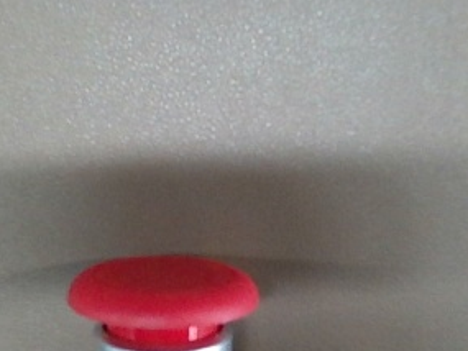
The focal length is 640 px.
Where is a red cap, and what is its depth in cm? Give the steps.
Pixel: (158, 302)
Opposite edges: (69, 304), (256, 304)
Size in pixels = 256 − 69 = 187 px
Physical size ≈ 3.9 cm
Depth = focal length × physical size / size in pixels = 640 × 3.9 / 187 = 13.3 cm
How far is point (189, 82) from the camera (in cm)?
14.3
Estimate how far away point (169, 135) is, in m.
0.145
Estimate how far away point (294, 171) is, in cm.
14.5
